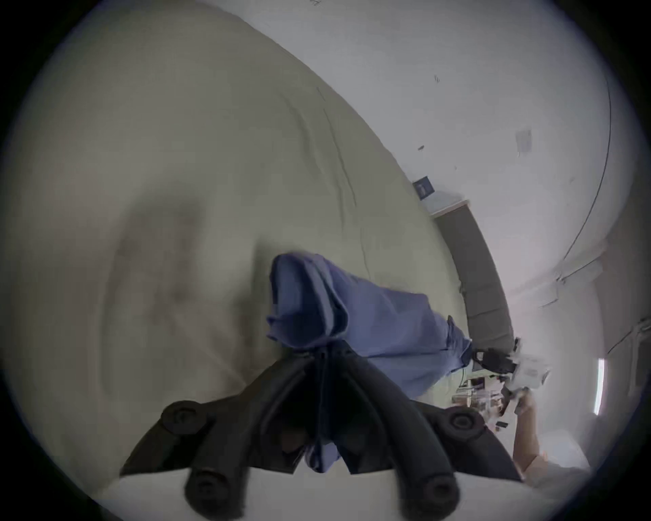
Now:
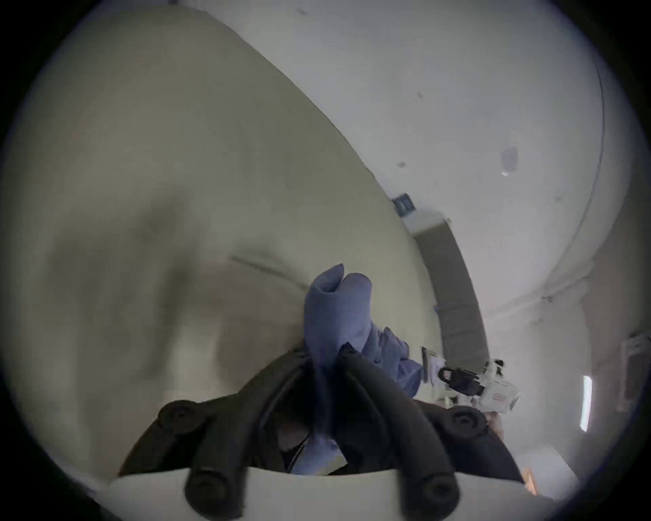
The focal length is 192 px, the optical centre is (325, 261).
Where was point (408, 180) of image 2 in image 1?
[427, 163]
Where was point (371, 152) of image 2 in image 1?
[390, 134]
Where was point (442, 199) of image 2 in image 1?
[460, 180]
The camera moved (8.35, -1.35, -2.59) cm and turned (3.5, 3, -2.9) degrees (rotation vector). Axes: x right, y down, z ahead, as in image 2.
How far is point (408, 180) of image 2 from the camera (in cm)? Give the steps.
In image 1: (427, 163)
Lens distortion: too large to triangulate
Depth by eye: about 109.3 cm
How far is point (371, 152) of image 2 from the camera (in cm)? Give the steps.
In image 1: (390, 134)
Lens distortion: too large to triangulate
Depth by eye: about 95.0 cm
